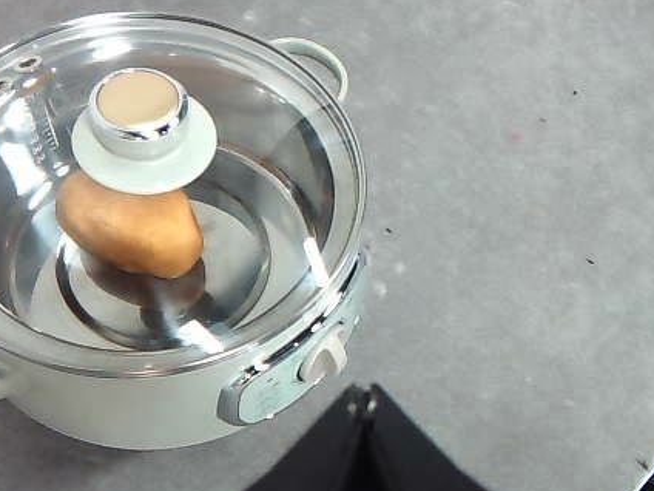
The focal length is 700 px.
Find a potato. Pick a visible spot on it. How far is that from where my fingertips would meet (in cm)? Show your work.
Where the fingertips would meet: at (362, 408), depth ≈ 13.3 cm
Potato: at (131, 226), depth ≈ 40.2 cm
Ahead = object depth − fingertip depth = 40.2 − 13.3 = 26.9 cm
Right of the fingertips ≈ -13.2 cm
Down from the fingertips ≈ -5.0 cm
Straight-line distance = √(ahead² + right² + down²) = √(26.9² + (-13.2)² + (-5.0)²) = 30.4 cm
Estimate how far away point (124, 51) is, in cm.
43.7
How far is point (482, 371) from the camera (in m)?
0.505
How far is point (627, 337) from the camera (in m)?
0.534
